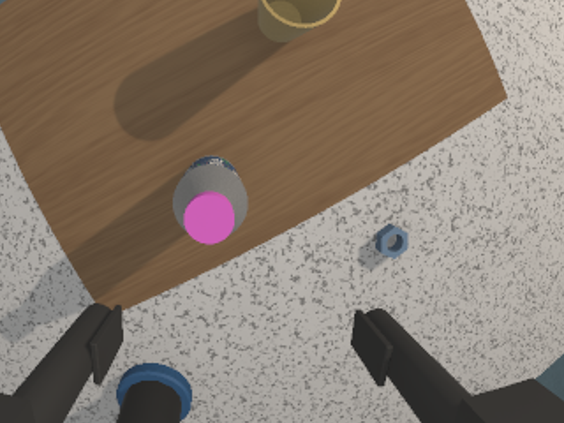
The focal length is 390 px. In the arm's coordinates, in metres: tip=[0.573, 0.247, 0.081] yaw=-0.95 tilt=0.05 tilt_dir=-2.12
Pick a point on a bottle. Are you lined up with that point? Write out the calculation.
Bottle: at (210, 208)
Spot straight below the gripper: (227, 233)
Gap right in the image ~ -0.013 m
Gap up in the image ~ 0.025 m
Image right, in the arm's axes = (cos(yaw), sin(yaw)) = (cos(-0.95), sin(-0.95)) = (0.582, -0.813)
Image up, in the arm's axes = (-sin(yaw), cos(yaw)) = (0.813, 0.582)
Move = gap right * image right + gap up * image up = -0.013 * (0.582, -0.813) + 0.025 * (0.813, 0.582) = (0.013, 0.025) m
Goal = tip + move = (0.573, 0.247) + (0.013, 0.025) = (0.586, 0.272) m
Distance to move = sqrt(0.013**2 + 0.025**2) = 0.028 m
Lined up (within 0.02 m)? 0.028 >= 0.02, so no
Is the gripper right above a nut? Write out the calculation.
Nut: at (397, 245)
Spot straight below the gripper: (227, 233)
Gap right in the image ~ 0.193 m
Gap up in the image ~ -0.047 m
Image right, in the arm's axes = (cos(yaw), sin(yaw)) = (cos(-0.95), sin(-0.95)) = (0.582, -0.813)
Image up, in the arm's axes = (-sin(yaw), cos(yaw)) = (0.813, 0.582)
Move = gap right * image right + gap up * image up = 0.193 * (0.582, -0.813) + (-0.047) * (0.813, 0.582) = (0.074, -0.184) m
Goal = tip + move = (0.573, 0.247) + (0.074, -0.184) = (0.647, 0.063) m
Distance to move = sqrt(0.074**2 + (-0.184)**2) = 0.198 m
Lined up (within 0.02 m)? 0.198 >= 0.02, so no
